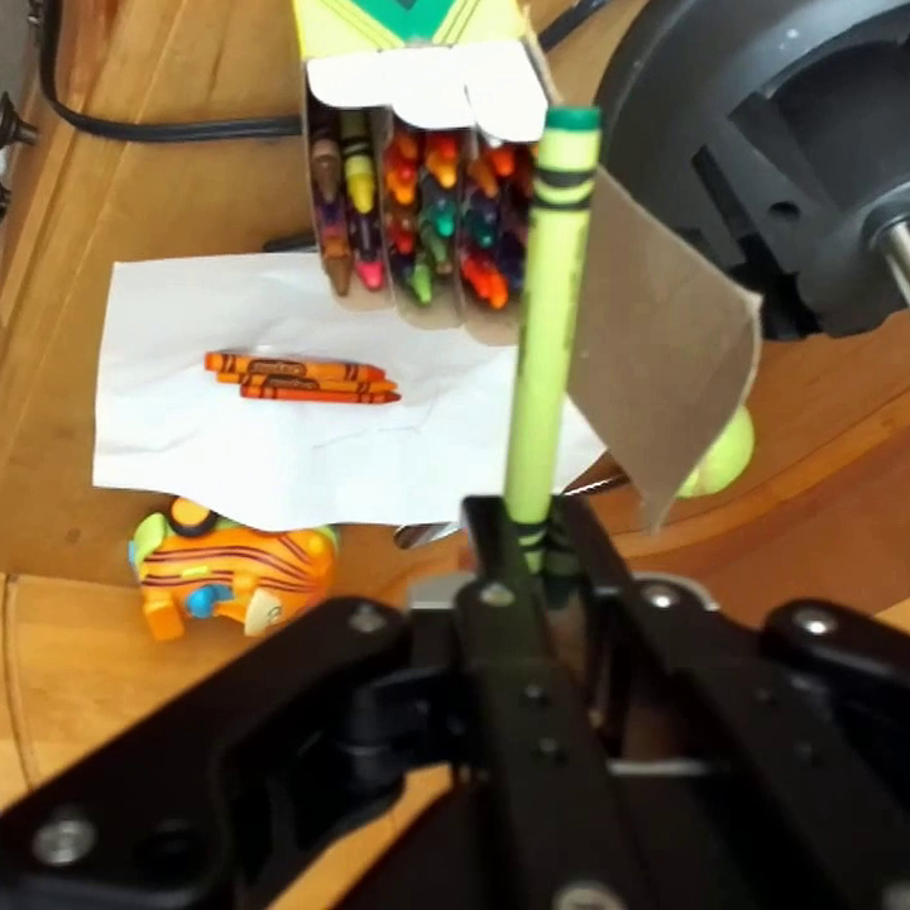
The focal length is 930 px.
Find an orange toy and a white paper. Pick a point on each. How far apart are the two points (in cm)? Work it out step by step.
Orange toy: at (236, 573), depth ≈ 52.8 cm
White paper: at (287, 465), depth ≈ 50.8 cm
Offset in the image plane ≈ 6.8 cm
Depth offset = 52.8 - 50.8 = 2.0 cm
Distance = √(offset in the image plane² + depth offset²) = √(6.8² + 2.0²) = 7.1 cm
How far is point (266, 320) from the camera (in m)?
0.41
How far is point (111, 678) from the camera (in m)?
0.59
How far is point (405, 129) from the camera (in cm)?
23.5
